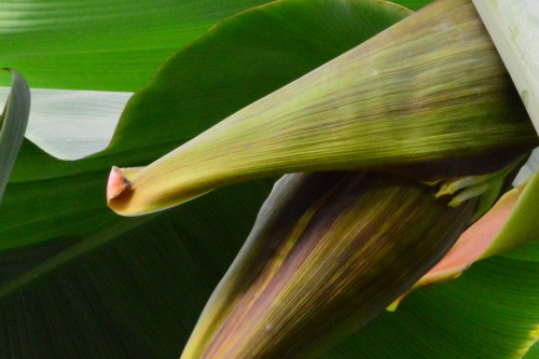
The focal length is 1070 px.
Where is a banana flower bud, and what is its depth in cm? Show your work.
Position in the image: (359, 118)
Opposite edges: (107, 191), (508, 74)
Size in pixels = √((508 − 107)² + (191 − 74)²) = 418 px
Actual size ≈ 30.9 cm
Depth = focal length × actual size ÷ size in pixels = 1070 × 30.9 ÷ 418 = 79.1 cm
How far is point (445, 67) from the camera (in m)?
0.808
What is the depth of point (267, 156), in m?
0.765
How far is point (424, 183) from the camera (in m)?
0.813
